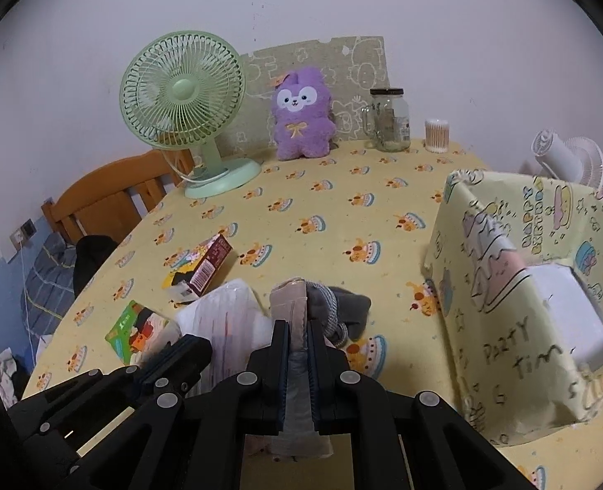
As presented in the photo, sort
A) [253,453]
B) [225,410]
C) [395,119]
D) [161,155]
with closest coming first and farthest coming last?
[225,410], [253,453], [395,119], [161,155]

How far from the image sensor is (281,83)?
19.74 inches

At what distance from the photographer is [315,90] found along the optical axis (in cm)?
48.4

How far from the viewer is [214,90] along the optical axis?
34.8 cm

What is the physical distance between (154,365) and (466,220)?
0.605 feet

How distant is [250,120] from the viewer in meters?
0.604

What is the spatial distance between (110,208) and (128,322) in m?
0.819

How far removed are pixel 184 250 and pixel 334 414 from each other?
0.311 m

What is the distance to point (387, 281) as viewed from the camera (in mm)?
215

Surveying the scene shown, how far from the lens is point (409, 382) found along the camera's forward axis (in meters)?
0.138

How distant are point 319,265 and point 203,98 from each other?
32.6cm

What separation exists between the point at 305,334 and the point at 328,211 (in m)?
0.236

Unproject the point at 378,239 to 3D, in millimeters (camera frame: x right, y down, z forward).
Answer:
(83, -7, 266)

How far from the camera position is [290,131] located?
51.0 cm

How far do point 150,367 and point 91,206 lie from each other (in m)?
1.021

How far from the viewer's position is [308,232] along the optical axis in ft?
0.981

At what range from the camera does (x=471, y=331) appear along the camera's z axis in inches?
4.26

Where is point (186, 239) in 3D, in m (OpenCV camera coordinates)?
(-0.166, -0.010, 0.345)

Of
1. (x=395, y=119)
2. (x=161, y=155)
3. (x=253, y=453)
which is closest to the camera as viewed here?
(x=253, y=453)

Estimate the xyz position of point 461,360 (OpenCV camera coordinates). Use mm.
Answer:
(95, 65, 116)

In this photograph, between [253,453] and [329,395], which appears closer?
[329,395]

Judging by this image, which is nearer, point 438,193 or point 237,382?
point 237,382

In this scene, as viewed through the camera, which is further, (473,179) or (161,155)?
(161,155)
